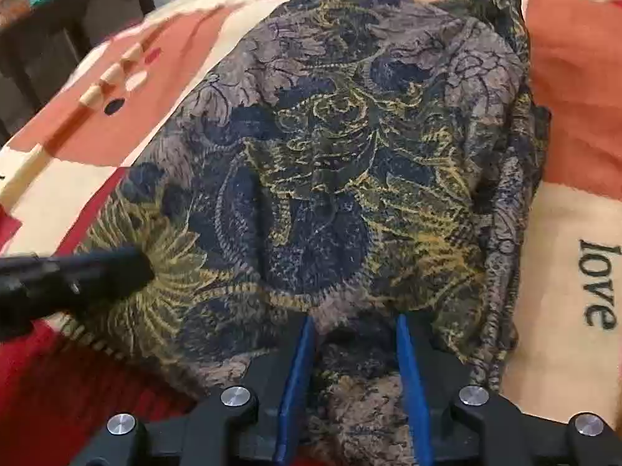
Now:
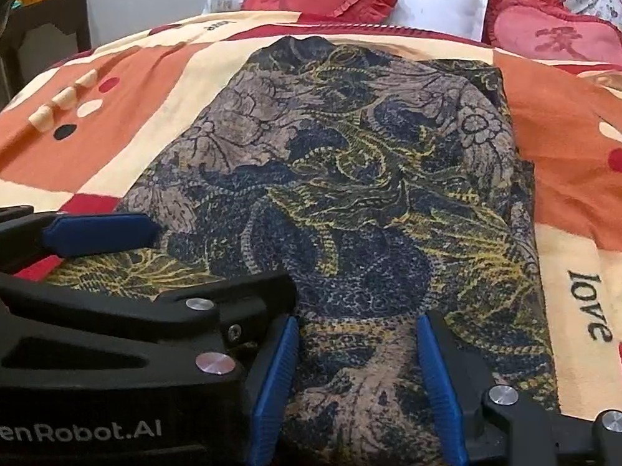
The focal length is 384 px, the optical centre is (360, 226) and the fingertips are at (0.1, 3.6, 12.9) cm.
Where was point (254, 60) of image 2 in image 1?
[275, 11]
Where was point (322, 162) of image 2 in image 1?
[304, 112]
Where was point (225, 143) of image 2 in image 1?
[225, 88]
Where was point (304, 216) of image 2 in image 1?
[271, 182]
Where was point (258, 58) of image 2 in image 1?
[278, 8]
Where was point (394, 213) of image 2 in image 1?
[352, 173]
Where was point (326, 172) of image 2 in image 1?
[305, 124]
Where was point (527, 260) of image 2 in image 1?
[500, 237]
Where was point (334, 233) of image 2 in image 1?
[292, 203]
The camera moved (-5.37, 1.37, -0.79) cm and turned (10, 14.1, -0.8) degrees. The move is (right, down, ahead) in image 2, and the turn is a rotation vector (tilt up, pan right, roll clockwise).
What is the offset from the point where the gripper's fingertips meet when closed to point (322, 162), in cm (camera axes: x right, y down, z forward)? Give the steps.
In image 1: (304, 112)
Lens distortion: small
Corrected for the turn = (304, 112) rotated by (-10, -14.1, 0.8) degrees = (207, 176)
Shift in x = 207 - 322 = -115 px
Pixels from centre = 207 - 360 = -153 px
Depth = (focal length · move right - pixels from centre · move ahead) / shift = (384 · (-5.37) - (-153) · (-0.79)) / (-115) = (-2062.08 - 120.87) / (-115) = -2182.95 / (-115) = 19.0 cm
Right of the camera = (x - centre x) · depth / focal length = (322 - 360) · 19.0 / 384 = -1.9 cm
Down from the camera = (y - centre y) · depth / focal length = (162 - 226) · 19.0 / 384 = -3.2 cm
Offset = (right, down, depth) - fingertips = (-1.9, -3.2, 19.0) - (0.1, 3.6, 12.9) = (-2.0, -6.8, 6.1) cm
Between the fingers? no
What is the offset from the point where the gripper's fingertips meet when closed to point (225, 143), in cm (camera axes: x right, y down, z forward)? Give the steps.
In image 1: (225, 88)
Lens distortion: large, but it has little effect on this depth
Corrected for the turn = (225, 88) rotated by (-10, -14.1, 0.8) degrees = (118, 145)
Shift in x = 118 - 225 = -107 px
Pixels from centre = 118 - 360 = -242 px
Depth = (focal length · move right - pixels from centre · move ahead) / shift = (384 · (-5.37) - (-242) · (-0.79)) / (-107) = (-2062.08 - 191.18) / (-107) = -2253.26 / (-107) = 21.1 cm
Right of the camera ≈ -7.8 cm
Down from the camera ≈ -4.8 cm
Offset = (right, down, depth) - fingertips = (-7.8, -4.8, 21.1) - (0.1, 3.6, 12.9) = (-7.9, -8.4, 8.2) cm
Between the fingers? no
